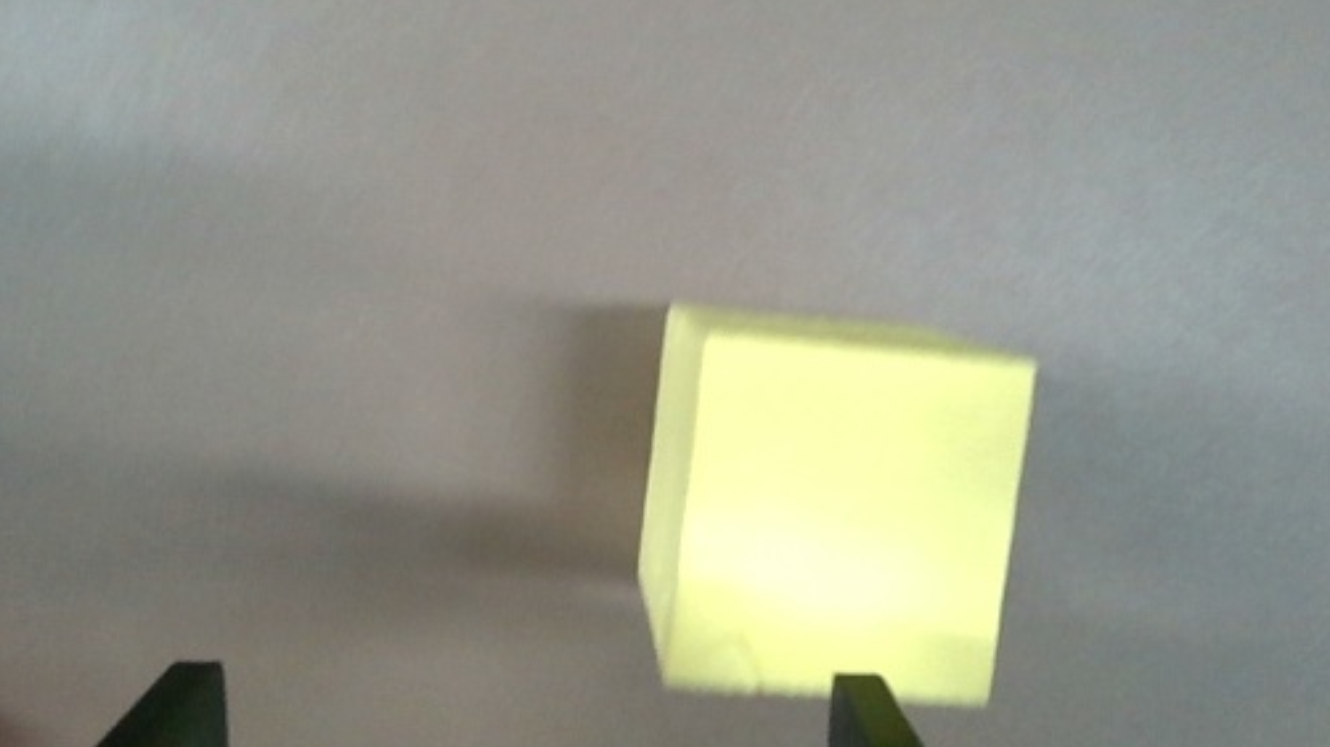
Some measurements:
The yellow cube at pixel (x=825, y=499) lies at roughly 7 in from the camera.
